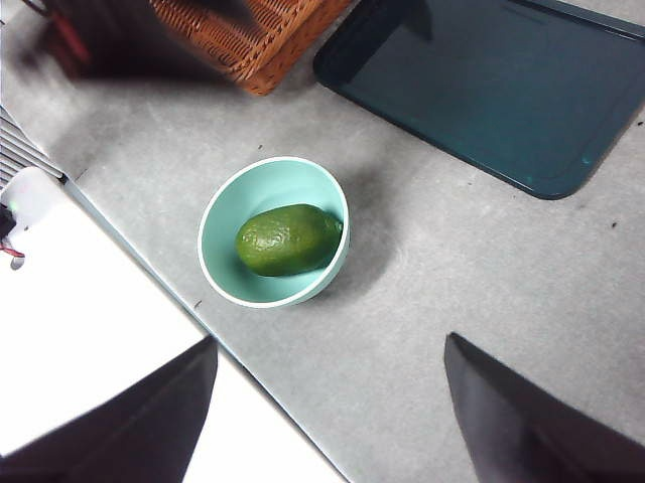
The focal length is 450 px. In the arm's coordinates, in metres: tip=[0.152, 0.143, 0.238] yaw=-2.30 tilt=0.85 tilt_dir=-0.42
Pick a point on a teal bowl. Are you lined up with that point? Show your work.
Teal bowl: pixel (272, 183)
Going straight down, the gripper lands at: (433, 410)
Offset right in the image: about -0.112 m
Offset up in the image: about 0.175 m
Image right, in the arm's axes = (cos(yaw), sin(yaw)) = (cos(-2.30), sin(-2.30)) = (-0.666, -0.746)
Image up, in the arm's axes = (-sin(yaw), cos(yaw)) = (0.746, -0.666)
Move = offset right * image right + offset up * image up = -0.112 * (-0.666, -0.746) + 0.175 * (0.746, -0.666) = (0.205, -0.033) m
New position = tip + move = (0.152, 0.143) + (0.205, -0.033) = (0.357, 0.110) m
Distance to move = sqrt(0.205^2 + (-0.033)^2) = 0.208 m
Lined up (within 0.02 m)? 0.208 >= 0.02, so no
